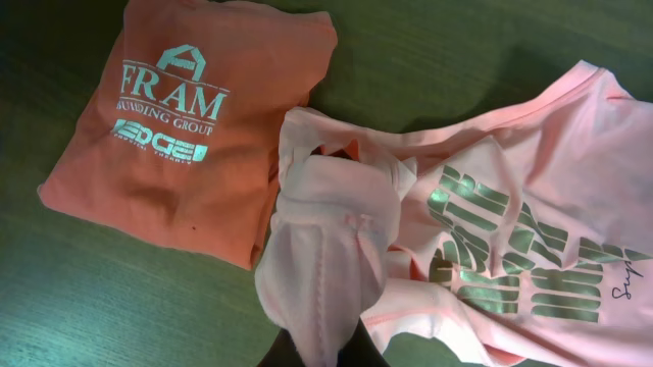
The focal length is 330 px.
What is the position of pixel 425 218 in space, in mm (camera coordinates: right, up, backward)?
(89, -31, -299)

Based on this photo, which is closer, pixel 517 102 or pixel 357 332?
pixel 357 332

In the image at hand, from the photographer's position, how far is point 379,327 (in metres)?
0.265

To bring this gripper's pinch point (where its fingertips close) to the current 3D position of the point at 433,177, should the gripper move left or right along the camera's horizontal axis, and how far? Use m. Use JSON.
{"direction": "right", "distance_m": 0.097}

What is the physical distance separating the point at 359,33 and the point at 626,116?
0.880ft

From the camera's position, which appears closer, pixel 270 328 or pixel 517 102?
pixel 270 328

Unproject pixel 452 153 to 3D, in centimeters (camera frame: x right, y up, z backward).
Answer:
(11.9, 3.0, -31.4)

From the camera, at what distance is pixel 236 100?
0.919 ft

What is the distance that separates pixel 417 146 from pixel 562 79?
14.6 cm

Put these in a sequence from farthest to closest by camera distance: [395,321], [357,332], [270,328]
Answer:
[270,328] → [395,321] → [357,332]

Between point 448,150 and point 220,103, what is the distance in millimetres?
211

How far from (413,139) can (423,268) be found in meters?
0.119

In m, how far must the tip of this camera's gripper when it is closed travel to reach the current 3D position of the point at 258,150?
0.198

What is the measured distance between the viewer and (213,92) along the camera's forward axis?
0.279 m

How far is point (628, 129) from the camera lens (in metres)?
0.310

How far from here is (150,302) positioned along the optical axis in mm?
288

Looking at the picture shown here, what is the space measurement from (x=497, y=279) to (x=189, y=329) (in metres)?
0.274

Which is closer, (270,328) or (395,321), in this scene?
(395,321)

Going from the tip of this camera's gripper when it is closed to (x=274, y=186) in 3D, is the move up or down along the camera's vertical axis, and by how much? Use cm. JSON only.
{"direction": "up", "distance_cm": 3.2}

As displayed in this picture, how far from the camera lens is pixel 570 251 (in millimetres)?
299

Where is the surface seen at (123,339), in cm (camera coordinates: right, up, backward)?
(-17.5, -13.4, -28.2)

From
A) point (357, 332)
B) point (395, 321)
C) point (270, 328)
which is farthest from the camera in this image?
point (270, 328)

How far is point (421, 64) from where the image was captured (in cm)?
33.4

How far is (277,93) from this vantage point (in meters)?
0.284

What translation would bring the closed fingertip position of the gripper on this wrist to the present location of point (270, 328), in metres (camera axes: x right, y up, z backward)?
(-0.048, -0.092, -0.192)

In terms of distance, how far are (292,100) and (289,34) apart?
6.0 centimetres

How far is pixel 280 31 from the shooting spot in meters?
0.291
